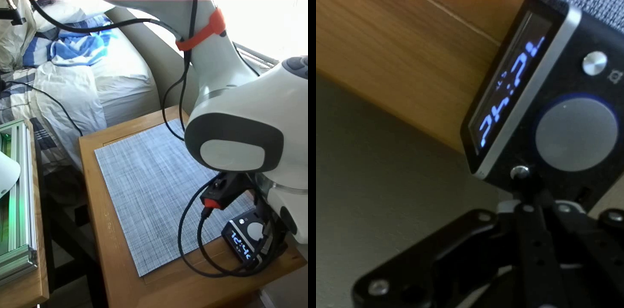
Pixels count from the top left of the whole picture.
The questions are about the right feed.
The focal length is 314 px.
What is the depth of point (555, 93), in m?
0.148
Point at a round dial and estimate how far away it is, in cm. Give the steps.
Position in the image: (576, 141)
Endpoints: (536, 144), (617, 124)
Apparent size = sqrt((617 - 536)^2 + (144 - 124)^2) = 83 px
Physical size ≈ 3.9 cm
Depth = focal length * physical size / apparent size = 314 * 3.9 / 83 = 14.8 cm
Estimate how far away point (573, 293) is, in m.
0.086
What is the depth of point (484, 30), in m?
0.199
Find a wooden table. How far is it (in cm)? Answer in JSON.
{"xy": [402, 82], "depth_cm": 21.7}
